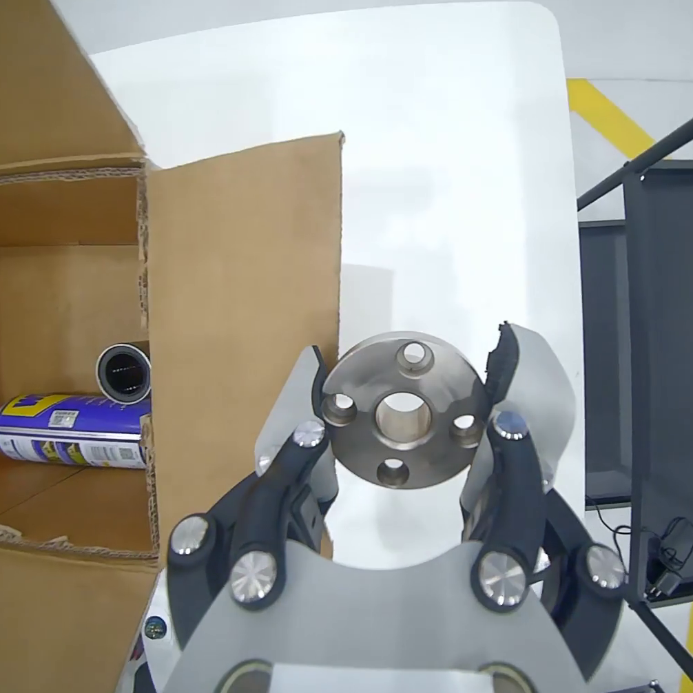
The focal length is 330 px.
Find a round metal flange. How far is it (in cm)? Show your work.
Location: (404, 448)
Opposite edges: (379, 334), (431, 486)
Size in the image = √((431 - 379)² + (486 - 334)²) = 161 px
Real size ≈ 5.8 cm
Depth = focal length · real size / size in the image = 330 · 5.8 / 161 = 11.9 cm
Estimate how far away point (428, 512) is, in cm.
35.8
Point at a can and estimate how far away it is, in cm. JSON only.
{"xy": [67, 428], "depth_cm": 27.8}
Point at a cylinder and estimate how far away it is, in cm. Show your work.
Location: (122, 373)
Opposite edges: (123, 344), (123, 403)
Size in the image = 403 - 344 = 59 px
Real size ≈ 5.0 cm
Depth = focal length · real size / size in the image = 330 · 5.0 / 59 = 28.0 cm
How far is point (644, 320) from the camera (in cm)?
53.1
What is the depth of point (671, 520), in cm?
55.7
